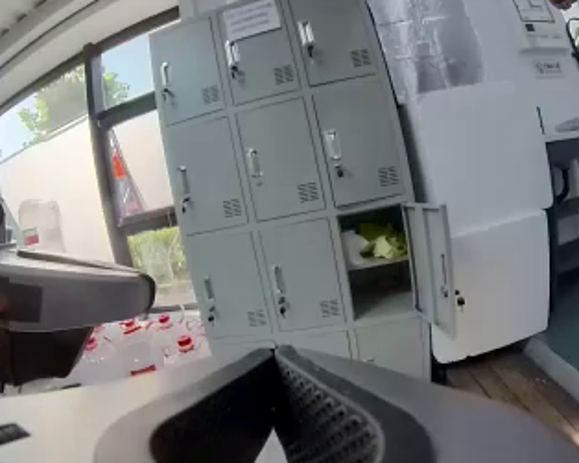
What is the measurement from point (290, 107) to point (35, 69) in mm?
2561

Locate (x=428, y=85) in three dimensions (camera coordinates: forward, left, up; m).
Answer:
(0.954, -0.554, 0.563)

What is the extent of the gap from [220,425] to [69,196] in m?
2.62

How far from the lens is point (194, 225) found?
106.8 cm

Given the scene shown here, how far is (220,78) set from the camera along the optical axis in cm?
97.5

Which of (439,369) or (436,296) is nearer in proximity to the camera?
(436,296)

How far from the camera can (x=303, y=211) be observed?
1.02m

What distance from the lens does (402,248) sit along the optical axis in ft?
3.60

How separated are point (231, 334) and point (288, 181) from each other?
0.67m

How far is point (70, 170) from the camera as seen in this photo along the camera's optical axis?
191.0cm

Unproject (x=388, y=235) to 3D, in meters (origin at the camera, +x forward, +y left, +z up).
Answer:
(1.146, -0.415, -0.019)

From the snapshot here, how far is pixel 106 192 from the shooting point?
6.116 ft

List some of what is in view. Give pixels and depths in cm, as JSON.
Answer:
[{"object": "grey metal locker door", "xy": [437, 264], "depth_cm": 82.4}]

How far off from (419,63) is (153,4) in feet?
6.28

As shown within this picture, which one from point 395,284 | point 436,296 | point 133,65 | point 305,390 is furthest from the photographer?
point 133,65

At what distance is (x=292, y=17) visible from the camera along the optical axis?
2.980ft

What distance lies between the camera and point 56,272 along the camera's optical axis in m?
0.11

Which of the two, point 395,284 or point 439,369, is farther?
point 395,284
